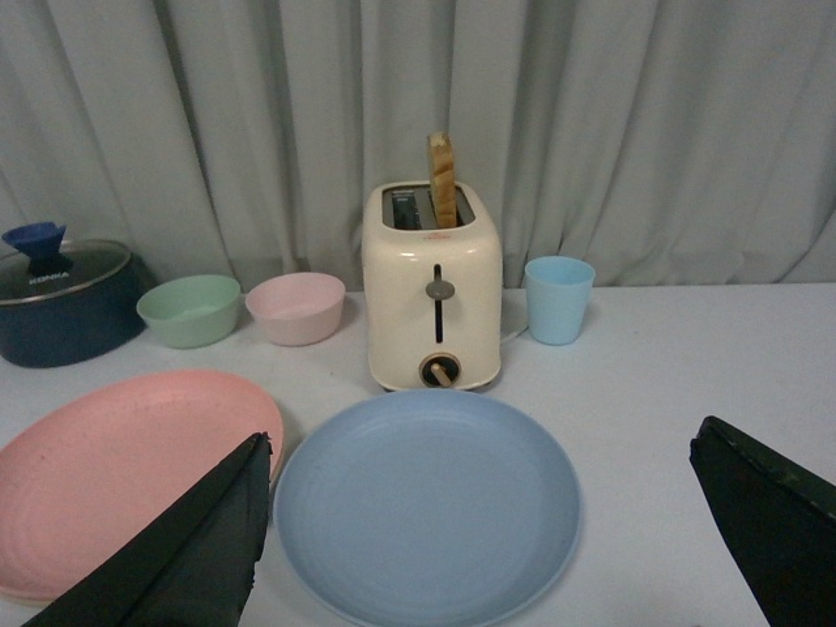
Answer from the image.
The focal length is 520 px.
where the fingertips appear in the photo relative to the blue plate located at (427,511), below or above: above
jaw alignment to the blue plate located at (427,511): left 0.1 inches / down 10.2 inches
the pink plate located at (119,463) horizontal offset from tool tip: left 10.6 inches
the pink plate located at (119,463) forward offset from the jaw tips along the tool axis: 9.8 inches
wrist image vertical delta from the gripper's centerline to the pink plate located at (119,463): down 10.3 inches
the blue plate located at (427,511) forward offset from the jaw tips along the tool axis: 7.8 inches
